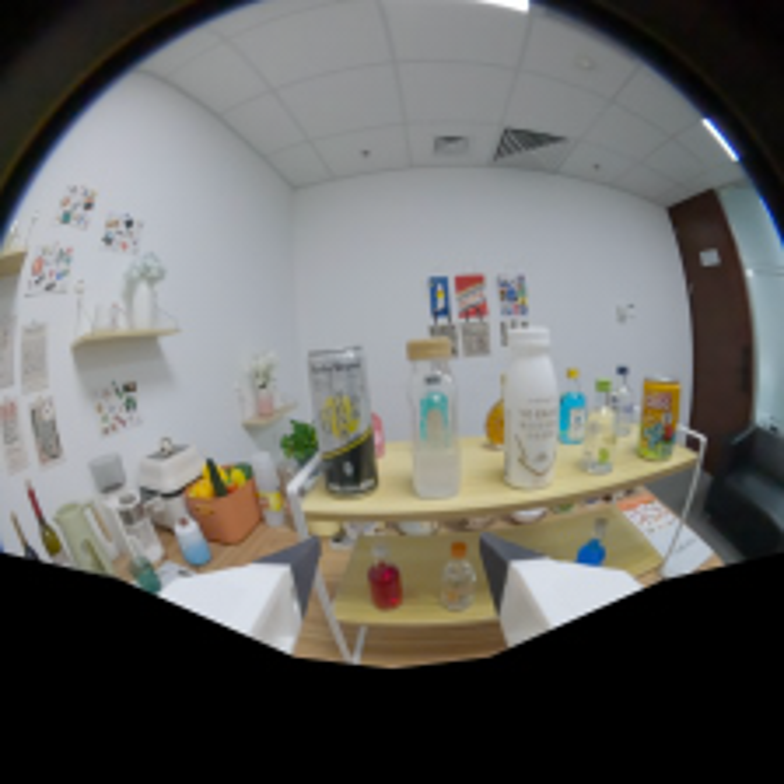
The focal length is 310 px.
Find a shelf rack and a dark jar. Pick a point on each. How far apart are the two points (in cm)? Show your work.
Shelf rack: at (526, 498), depth ~ 24.5 cm
Dark jar: at (344, 421), depth ~ 27.1 cm
Offset in the image plane ~ 17.8 cm
Depth offset = 27.1 - 24.5 = 2.6 cm
Total distance = sqrt(offset in the image plane**2 + depth offset**2) = sqrt(17.8**2 + 2.6**2) = 18.0 cm
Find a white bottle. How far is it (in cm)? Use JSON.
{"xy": [530, 411], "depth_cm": 24.8}
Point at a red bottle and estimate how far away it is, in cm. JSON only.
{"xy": [386, 582], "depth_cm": 30.1}
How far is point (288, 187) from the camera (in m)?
1.853
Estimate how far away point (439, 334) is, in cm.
203.0
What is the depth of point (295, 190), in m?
1.952
